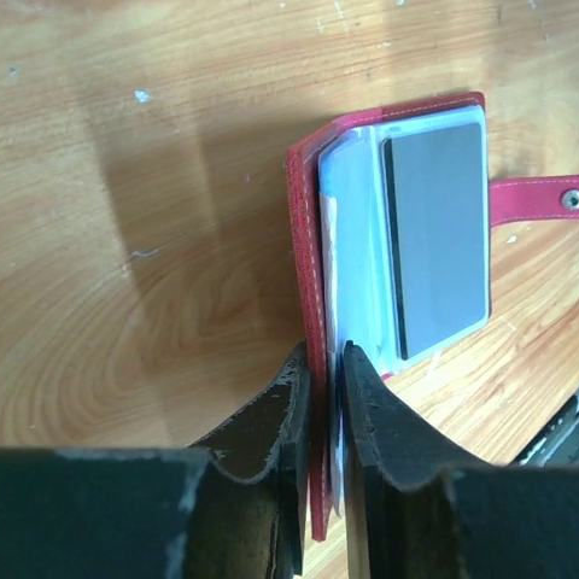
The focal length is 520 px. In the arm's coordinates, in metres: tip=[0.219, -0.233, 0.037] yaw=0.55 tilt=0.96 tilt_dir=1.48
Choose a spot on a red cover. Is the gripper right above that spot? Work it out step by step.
Red cover: pixel (525, 199)
Going straight down, the gripper lands at: (268, 335)
Gap right in the image ~ 0.128 m
Gap up in the image ~ 0.047 m
Image right, in the arm's axes = (cos(yaw), sin(yaw)) = (cos(0.55), sin(0.55)) = (0.853, 0.523)
Image up, in the arm's axes = (-sin(yaw), cos(yaw)) = (-0.523, 0.853)
Move = gap right * image right + gap up * image up = 0.128 * (0.853, 0.523) + 0.047 * (-0.523, 0.853) = (0.085, 0.107) m
Goal = tip + move = (0.219, -0.233) + (0.085, 0.107) = (0.304, -0.126) m
Length of the move = sqrt(0.085**2 + 0.107**2) = 0.137 m
Lined up (within 0.02 m)? 0.137 >= 0.02, so no
